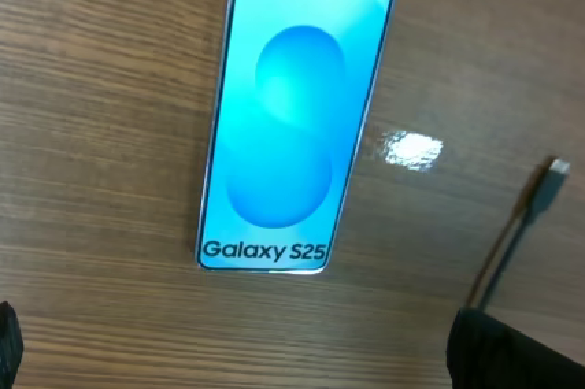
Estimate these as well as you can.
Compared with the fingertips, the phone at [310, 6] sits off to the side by 2.8cm to the right.
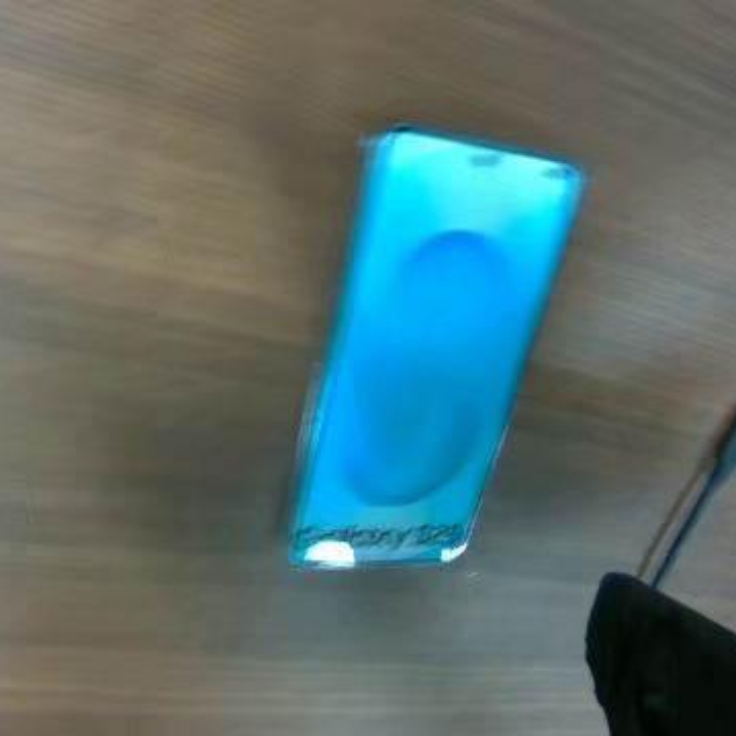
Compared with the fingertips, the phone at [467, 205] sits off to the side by 5.2cm to the right.
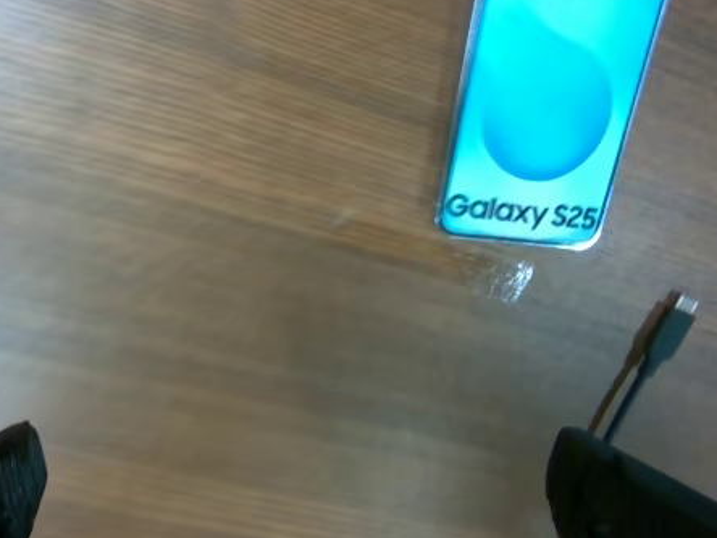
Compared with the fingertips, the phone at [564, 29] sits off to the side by 9.4cm to the right.
